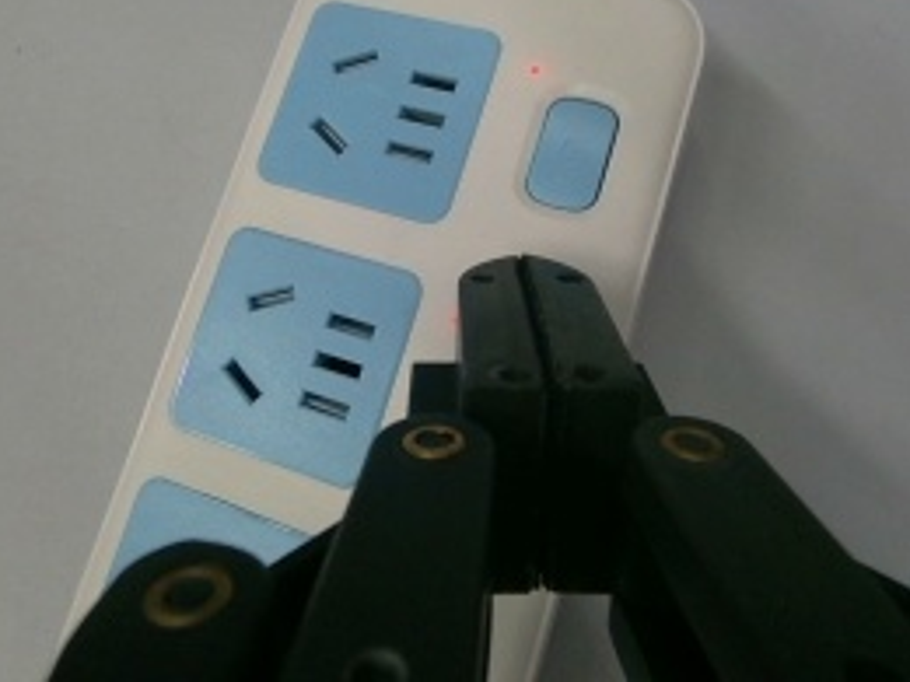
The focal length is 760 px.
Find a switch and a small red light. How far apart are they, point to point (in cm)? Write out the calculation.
Switch: at (572, 155), depth ≈ 11.7 cm
Small red light: at (533, 71), depth ≈ 12.1 cm
Difference in the image plane ≈ 1.5 cm
Depth difference = 12.1 − 11.7 = 0.4 cm
Straight-line distance = √(difference in the image plane² + depth difference²) = √(1.5² + 0.4²) = 1.6 cm
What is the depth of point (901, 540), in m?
0.122
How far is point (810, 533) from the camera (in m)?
0.058
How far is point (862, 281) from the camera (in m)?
0.132
